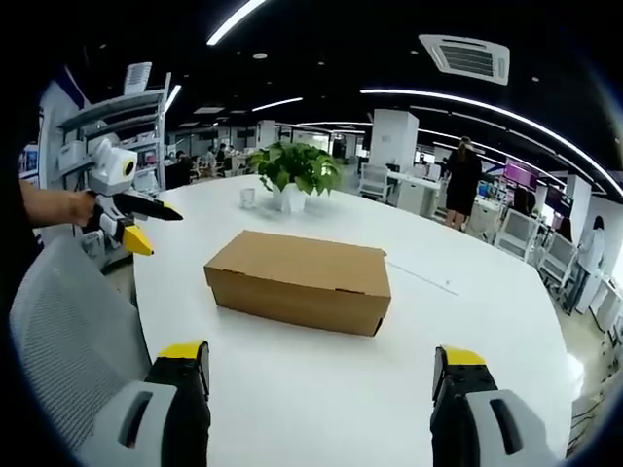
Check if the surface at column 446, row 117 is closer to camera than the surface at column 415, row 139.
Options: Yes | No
Yes
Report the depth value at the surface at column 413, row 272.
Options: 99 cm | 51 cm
51 cm
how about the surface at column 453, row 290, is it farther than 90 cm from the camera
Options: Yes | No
No
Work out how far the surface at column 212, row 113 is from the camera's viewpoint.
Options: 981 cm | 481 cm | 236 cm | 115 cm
481 cm
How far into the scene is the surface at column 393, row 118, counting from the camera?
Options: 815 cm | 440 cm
440 cm
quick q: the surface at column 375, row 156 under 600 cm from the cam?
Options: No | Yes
Yes
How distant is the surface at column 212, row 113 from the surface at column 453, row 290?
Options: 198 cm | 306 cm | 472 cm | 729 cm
729 cm
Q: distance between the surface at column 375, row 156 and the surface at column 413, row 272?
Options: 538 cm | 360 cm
538 cm
